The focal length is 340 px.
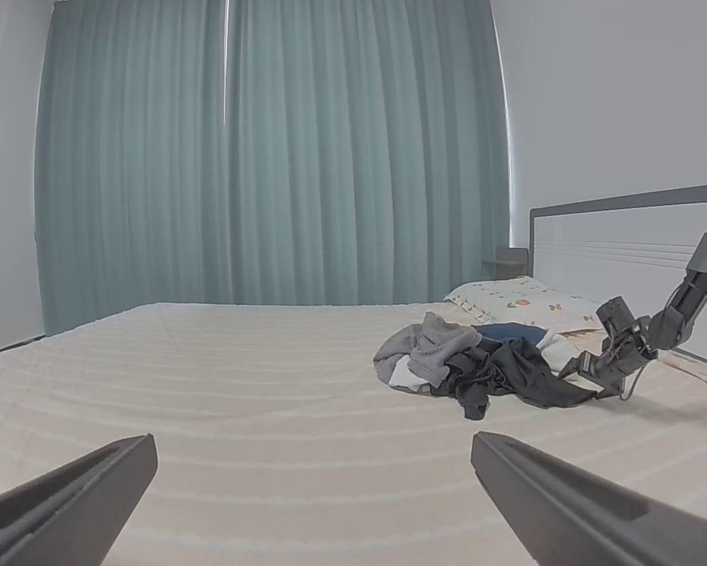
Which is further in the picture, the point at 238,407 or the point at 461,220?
the point at 461,220

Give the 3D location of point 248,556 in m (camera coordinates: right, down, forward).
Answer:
(-0.104, 0.297, 0.302)

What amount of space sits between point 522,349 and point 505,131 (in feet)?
5.285

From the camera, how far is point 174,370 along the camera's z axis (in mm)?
788

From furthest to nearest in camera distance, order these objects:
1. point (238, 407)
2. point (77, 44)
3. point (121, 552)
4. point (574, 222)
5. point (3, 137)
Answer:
point (77, 44) → point (3, 137) → point (574, 222) → point (238, 407) → point (121, 552)

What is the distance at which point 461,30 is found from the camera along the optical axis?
5.907ft

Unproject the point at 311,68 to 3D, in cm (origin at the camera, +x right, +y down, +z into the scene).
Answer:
(-22.4, -127.5, 182.7)

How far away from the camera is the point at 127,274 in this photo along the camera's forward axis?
6.517 ft

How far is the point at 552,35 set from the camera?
123.2cm

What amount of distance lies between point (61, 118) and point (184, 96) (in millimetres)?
1090

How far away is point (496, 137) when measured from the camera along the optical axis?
74.52 inches

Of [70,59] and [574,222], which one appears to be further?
[70,59]

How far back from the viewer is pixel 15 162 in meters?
1.693

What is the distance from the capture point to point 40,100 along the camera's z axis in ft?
5.931

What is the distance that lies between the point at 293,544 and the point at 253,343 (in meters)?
0.777

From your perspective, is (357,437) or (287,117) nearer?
(357,437)

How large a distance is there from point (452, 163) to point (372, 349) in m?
1.369

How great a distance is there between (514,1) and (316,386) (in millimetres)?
2126

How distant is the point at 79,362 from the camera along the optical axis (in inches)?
30.52

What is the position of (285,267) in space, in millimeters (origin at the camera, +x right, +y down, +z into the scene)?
(-397, -91, 1979)

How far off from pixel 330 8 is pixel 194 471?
7.858 ft

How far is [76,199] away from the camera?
1.916 meters

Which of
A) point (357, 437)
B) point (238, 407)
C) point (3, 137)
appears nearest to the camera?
point (357, 437)
